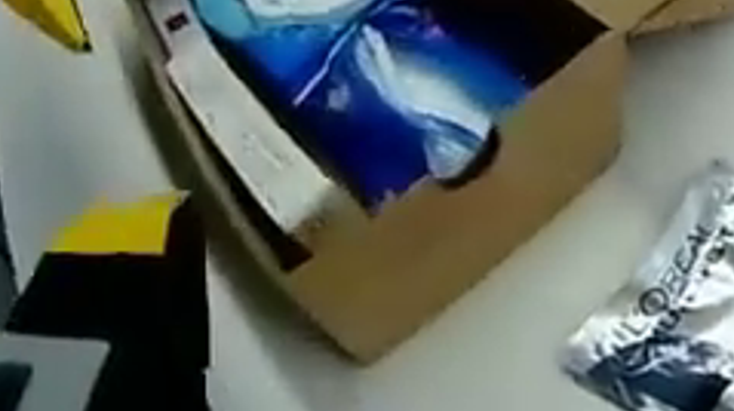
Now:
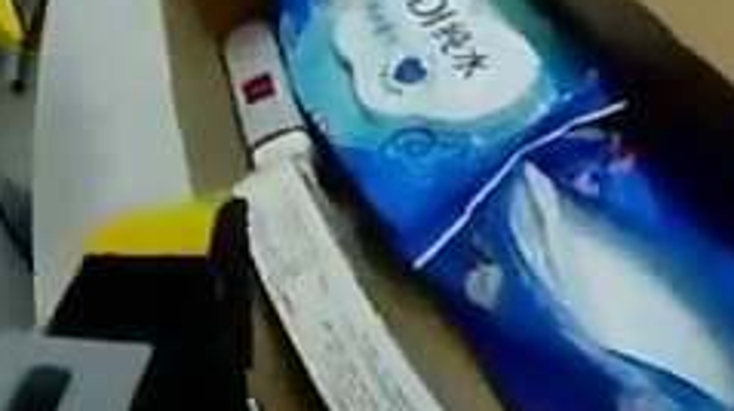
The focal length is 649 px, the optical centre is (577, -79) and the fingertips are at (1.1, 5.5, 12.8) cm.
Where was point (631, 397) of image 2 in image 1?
[434, 145]
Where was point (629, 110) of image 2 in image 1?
out of view
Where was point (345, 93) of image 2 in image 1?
[239, 12]
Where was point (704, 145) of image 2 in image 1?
[484, 2]
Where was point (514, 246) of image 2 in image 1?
[358, 72]
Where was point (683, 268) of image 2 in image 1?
[468, 71]
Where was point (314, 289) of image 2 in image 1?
[226, 106]
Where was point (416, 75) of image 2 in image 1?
out of view
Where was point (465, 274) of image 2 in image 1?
[327, 95]
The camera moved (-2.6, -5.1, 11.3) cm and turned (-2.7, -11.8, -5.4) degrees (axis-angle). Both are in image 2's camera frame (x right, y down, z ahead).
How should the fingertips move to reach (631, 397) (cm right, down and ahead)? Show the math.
Match in image 1: (434, 145)
Lens distortion: too large to triangulate
Depth: about 13.4 cm
Right of the camera: about 1.4 cm
Down from the camera: about 12.3 cm
Offset = (right, down, depth) - fingertips = (1.4, 12.3, 13.4) - (1.1, 5.5, 12.8) = (0.3, 6.8, 0.6) cm
Would closing now pinch that exact spot? no
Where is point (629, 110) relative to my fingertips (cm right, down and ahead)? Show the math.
Match in image 1: out of view, so can't triangulate
Depth: about 22.2 cm
Right of the camera: about 1.8 cm
Down from the camera: about 6.7 cm
Offset = (right, down, depth) - fingertips = (1.8, 6.7, 22.2) - (1.1, 5.5, 12.8) = (0.7, 1.2, 9.4) cm
Would closing now pinch that exact spot? no
